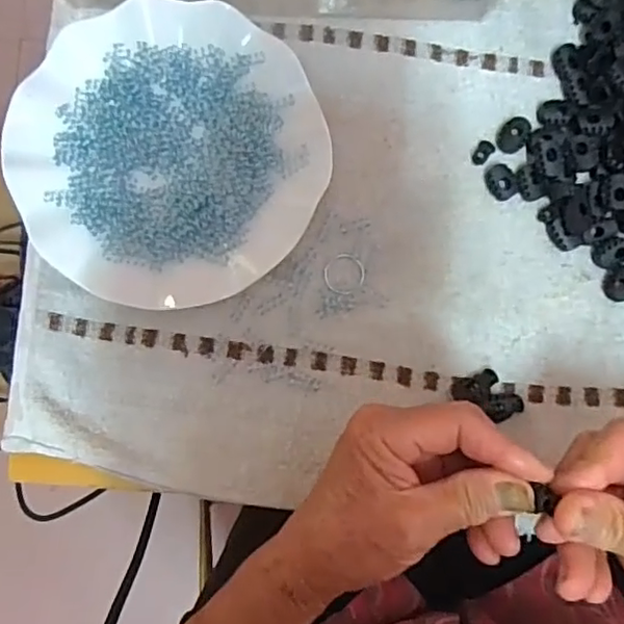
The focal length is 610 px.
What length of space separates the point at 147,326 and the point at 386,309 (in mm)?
147

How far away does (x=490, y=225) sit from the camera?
15.21 inches

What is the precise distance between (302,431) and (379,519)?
96 millimetres

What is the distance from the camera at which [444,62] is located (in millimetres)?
390

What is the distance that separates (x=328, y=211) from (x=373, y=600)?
252 millimetres

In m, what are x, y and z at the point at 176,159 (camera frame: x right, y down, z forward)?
(-0.084, -0.094, 0.370)

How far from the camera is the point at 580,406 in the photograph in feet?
1.260

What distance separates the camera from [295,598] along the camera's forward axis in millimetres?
311

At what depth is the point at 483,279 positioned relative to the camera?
38.4 cm

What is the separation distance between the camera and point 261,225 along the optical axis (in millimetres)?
363

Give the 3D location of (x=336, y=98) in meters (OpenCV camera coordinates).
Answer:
(0.015, -0.135, 0.383)

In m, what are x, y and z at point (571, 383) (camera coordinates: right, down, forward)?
(0.157, 0.043, 0.384)

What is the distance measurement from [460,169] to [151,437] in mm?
252

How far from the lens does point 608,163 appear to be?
1.246ft

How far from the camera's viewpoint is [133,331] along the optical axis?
370 millimetres

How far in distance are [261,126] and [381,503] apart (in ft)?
0.741

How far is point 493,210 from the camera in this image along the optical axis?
38.7 centimetres

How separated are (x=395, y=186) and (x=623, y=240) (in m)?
0.140
